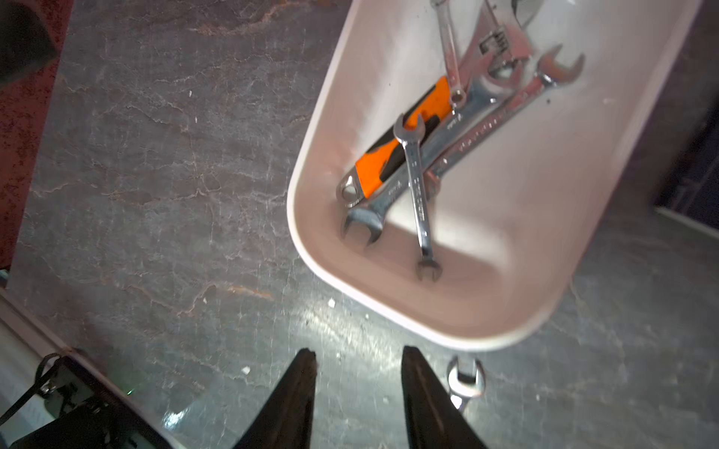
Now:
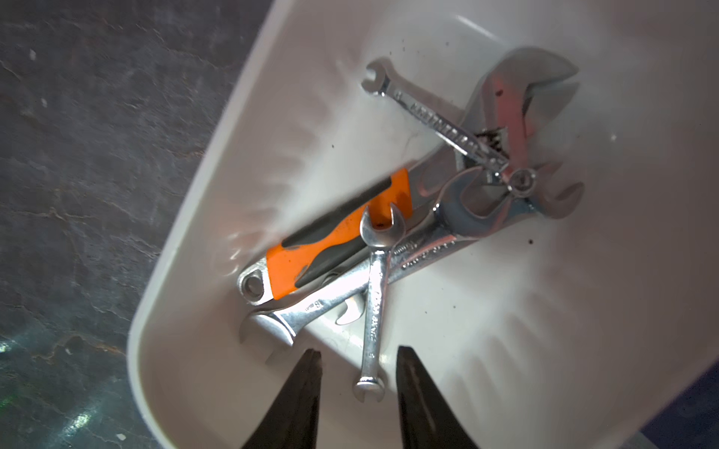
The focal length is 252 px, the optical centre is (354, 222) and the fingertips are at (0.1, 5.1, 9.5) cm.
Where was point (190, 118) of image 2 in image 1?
[291, 99]
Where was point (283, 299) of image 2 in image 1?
[372, 193]
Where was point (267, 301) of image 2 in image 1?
[359, 200]
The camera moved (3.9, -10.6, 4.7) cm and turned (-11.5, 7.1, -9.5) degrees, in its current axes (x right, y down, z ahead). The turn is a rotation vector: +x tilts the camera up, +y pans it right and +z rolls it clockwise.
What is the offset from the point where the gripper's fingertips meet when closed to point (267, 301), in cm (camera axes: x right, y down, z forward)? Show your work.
In image 1: (359, 200)
Lens distortion: small
With the camera's turn undone = (359, 200) rotated by (11.5, -7.1, 9.5) degrees = (335, 146)
Parallax in y = 146 - 301 = -155 px
Pixels from centre = 146 - 222 = -76 px
Depth = (focal length * move down - pixels from centre * move ahead) / parallax = (252 * (-10.6) - (-76) * 4.7) / (-155) = (-2671.2 - (-357.2)) / (-155) = -2314 / (-155) = 14.9 cm
Right of the camera ≈ -5.2 cm
Down from the camera ≈ 4.4 cm
From the fingertips = (right, down, depth) - fingertips = (-5.2, 4.4, 14.9) - (0.1, 5.1, 9.5) = (-5.3, -0.7, 5.4) cm
Between the fingers? no
